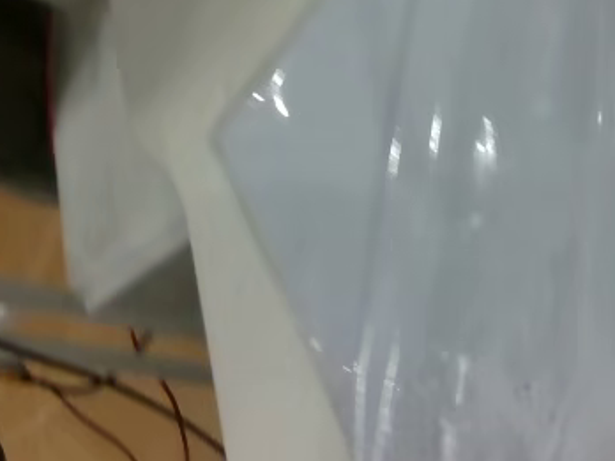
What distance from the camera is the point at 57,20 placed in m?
0.998

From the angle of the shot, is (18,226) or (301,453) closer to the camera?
(301,453)

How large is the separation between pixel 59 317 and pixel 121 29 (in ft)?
1.938

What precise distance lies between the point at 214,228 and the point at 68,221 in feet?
2.039

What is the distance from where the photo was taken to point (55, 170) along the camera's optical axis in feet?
3.427

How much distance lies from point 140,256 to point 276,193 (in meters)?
0.569

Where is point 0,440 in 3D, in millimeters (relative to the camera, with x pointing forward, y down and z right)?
(1717, 325, -475)

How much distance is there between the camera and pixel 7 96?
39.10 inches

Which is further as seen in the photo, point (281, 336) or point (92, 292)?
point (92, 292)

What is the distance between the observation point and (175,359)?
3.583 ft

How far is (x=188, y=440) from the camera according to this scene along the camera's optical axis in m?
1.344

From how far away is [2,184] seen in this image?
1.036 m

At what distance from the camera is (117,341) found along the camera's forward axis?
104.4cm

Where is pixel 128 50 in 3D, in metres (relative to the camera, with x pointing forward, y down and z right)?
(0.442, -0.075, -0.074)

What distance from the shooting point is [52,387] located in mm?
1079

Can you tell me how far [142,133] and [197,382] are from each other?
0.708 meters
